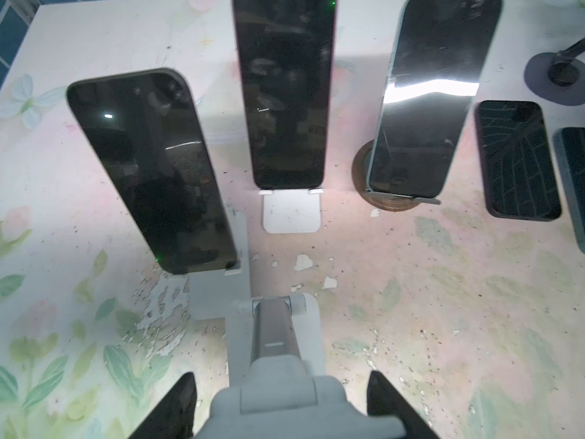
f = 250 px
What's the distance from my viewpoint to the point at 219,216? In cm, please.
Close to 19.1 cm.
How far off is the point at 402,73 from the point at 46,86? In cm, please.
Looks like 50.4 cm.
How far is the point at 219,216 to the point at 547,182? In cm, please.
Straight line: 35.7 cm.
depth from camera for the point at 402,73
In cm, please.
I'd say 21.7 cm.
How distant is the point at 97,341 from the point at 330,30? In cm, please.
It comes to 34.3 cm.
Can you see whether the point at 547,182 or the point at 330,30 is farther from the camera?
The point at 547,182 is further away.
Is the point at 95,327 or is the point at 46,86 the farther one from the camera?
The point at 46,86 is further away.
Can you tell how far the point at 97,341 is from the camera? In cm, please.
Estimated at 24.5 cm.
